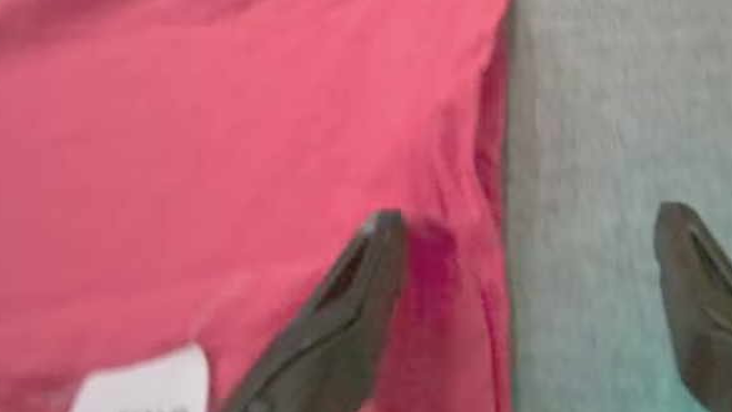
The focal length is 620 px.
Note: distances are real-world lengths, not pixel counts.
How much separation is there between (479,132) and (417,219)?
0.082 feet

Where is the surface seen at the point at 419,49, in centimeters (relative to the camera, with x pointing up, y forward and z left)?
(4.0, 15.8, -1.3)

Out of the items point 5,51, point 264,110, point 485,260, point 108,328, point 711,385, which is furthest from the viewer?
point 5,51

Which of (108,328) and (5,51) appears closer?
(108,328)

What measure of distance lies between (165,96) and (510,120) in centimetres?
9.9

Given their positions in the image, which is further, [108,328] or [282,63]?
[282,63]

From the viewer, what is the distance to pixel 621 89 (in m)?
0.14

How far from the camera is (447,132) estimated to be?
0.417ft

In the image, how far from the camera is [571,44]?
0.484 feet

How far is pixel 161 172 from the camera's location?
0.17 metres

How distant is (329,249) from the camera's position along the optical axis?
136 mm

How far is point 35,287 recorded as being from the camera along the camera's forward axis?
0.17m

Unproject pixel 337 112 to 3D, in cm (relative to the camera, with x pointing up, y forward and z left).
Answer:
(2.3, 15.9, 0.6)

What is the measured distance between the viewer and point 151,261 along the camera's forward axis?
6.22 inches

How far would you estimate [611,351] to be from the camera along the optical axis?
4.30 inches

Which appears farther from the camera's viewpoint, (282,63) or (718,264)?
(282,63)

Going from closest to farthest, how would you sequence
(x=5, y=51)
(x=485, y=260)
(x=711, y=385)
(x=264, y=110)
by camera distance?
(x=711, y=385), (x=485, y=260), (x=264, y=110), (x=5, y=51)

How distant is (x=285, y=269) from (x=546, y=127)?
6.5cm

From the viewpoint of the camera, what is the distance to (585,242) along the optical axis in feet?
0.40

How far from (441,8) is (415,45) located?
1.4 cm

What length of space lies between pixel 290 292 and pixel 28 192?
0.306 ft

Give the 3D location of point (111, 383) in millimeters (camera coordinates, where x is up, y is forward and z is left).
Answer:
(-35, 139, 49)

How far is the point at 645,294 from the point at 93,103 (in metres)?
0.16
